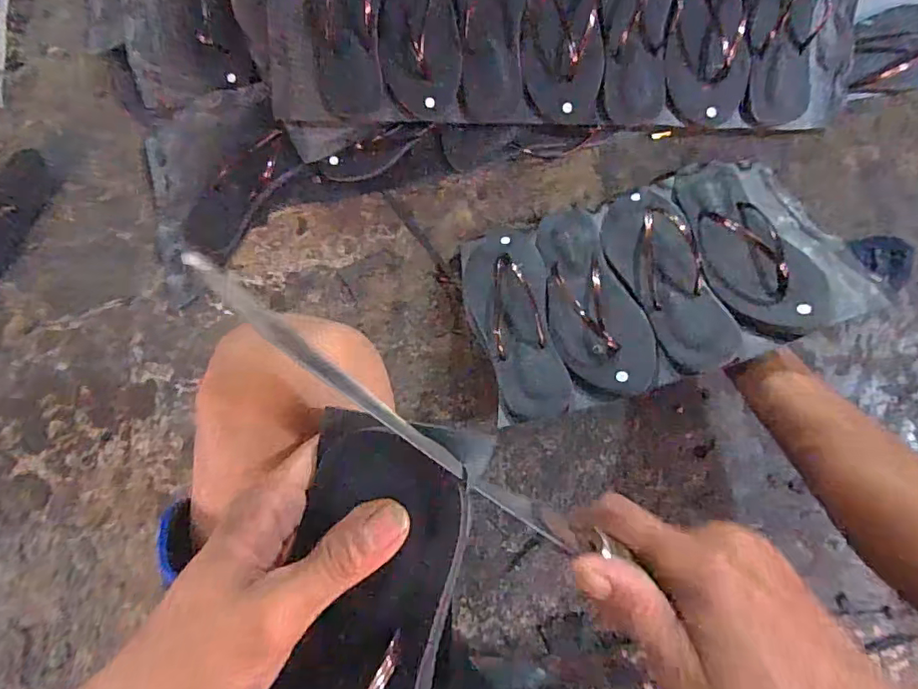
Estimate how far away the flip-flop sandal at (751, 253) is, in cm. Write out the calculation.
Edge pixels: (680, 174), (813, 332)
Physical size: about 23.3 cm
Apparent size = sqrt((813 - 680)^2 + (332 - 174)^2) = 207 px
Focal length: about 530 px
Distance = focal length * physical size / apparent size = 530 * 23.3 / 207 = 59.7 cm
